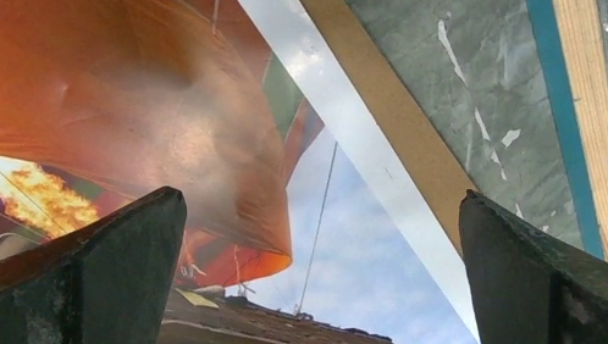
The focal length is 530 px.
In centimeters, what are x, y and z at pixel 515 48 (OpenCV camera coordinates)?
(7.9, -4.6, 18.7)

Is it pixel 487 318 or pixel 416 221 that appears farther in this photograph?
pixel 416 221

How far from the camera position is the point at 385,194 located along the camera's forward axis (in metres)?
0.216

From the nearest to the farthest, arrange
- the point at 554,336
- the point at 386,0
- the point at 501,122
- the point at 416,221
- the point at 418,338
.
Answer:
the point at 554,336 < the point at 386,0 < the point at 501,122 < the point at 416,221 < the point at 418,338

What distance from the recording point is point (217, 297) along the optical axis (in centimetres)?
23.6

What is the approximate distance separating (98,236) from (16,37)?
0.089 metres

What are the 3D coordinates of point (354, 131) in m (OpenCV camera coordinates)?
(0.019, -0.015, 0.197)

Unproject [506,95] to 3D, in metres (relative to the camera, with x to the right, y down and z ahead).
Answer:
(0.079, -0.030, 0.199)

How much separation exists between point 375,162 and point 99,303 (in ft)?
0.415

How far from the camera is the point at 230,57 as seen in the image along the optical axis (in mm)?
176

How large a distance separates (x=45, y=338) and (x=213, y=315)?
161mm

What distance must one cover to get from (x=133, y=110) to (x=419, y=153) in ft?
0.354

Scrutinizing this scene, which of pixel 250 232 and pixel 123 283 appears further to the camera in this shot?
pixel 250 232

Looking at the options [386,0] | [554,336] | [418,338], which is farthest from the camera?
[418,338]

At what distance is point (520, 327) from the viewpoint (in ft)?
0.323

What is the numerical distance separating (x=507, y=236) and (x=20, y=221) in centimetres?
17.2

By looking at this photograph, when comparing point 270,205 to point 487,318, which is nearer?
point 487,318

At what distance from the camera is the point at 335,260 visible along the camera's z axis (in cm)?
23.3

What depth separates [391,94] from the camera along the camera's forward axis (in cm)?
19.2

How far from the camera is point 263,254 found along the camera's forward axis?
0.738ft

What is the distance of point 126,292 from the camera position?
0.114m

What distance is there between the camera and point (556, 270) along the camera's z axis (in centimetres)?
8.6

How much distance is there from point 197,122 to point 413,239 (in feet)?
0.352
